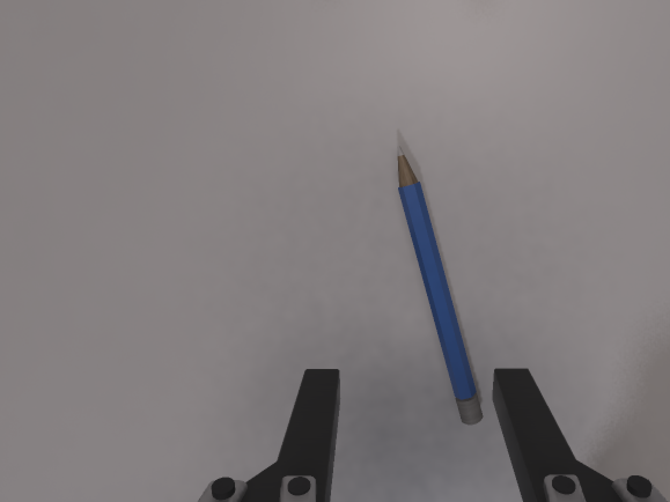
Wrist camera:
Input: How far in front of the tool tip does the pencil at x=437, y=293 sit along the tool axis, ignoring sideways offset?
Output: about 3 in
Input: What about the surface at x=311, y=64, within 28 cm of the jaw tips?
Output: yes
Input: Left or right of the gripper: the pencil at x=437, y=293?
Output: right
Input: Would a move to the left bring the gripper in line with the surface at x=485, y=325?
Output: no
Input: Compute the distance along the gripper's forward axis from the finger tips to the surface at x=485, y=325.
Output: about 3 in
